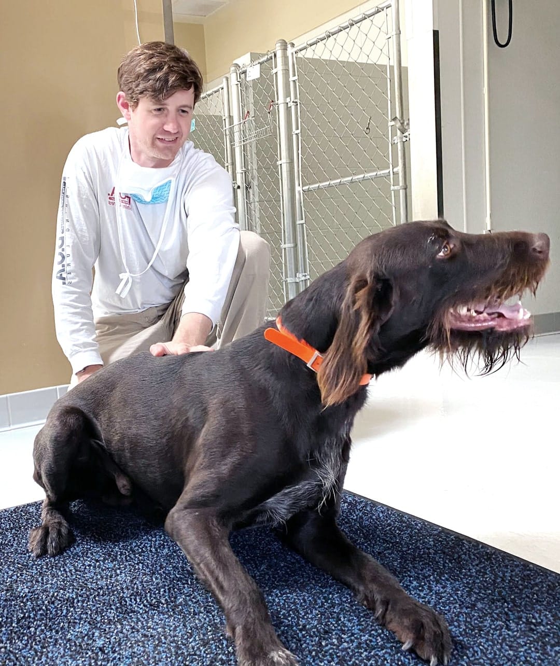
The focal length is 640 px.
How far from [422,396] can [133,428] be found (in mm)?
2045

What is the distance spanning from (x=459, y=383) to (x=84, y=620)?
2.78 meters

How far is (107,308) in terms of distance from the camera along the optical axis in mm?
2775

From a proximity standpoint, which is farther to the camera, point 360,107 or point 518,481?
point 360,107

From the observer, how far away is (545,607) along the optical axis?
4.22 ft

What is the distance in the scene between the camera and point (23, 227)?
3.34 metres

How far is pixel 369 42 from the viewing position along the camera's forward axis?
6109 mm

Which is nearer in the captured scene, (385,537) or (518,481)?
(385,537)

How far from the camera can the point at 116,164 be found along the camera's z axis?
259 centimetres

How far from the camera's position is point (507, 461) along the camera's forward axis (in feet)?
7.34

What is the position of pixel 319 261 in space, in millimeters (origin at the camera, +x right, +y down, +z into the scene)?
(302, -544, 4914)

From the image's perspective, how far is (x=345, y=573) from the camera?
1.42 metres

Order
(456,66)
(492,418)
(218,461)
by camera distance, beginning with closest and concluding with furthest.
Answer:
(218,461), (492,418), (456,66)

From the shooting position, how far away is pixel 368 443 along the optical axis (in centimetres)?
258

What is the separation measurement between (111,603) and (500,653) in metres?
0.80

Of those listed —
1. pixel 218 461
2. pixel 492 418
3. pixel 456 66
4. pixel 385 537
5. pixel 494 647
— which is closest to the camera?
pixel 494 647

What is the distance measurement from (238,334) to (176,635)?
59.7 inches

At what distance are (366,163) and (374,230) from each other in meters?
0.53

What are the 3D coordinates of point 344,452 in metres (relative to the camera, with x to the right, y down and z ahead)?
(0.15, 0.29, 1.55)

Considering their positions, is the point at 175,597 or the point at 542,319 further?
the point at 542,319

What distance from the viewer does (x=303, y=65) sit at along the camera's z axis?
481 cm

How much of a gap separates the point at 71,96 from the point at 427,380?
8.34 ft

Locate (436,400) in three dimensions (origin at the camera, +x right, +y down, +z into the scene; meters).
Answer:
(0.79, 0.34, 3.26)
